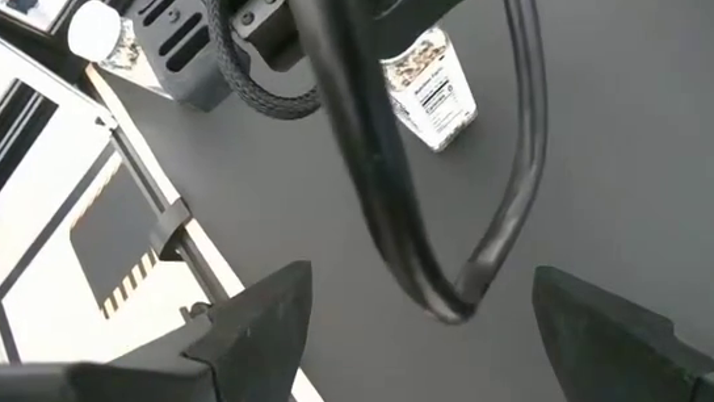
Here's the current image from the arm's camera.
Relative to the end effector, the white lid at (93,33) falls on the left.
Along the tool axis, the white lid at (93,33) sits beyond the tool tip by 258 millimetres.
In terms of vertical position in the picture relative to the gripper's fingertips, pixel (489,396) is further down.
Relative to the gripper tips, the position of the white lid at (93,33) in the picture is higher.
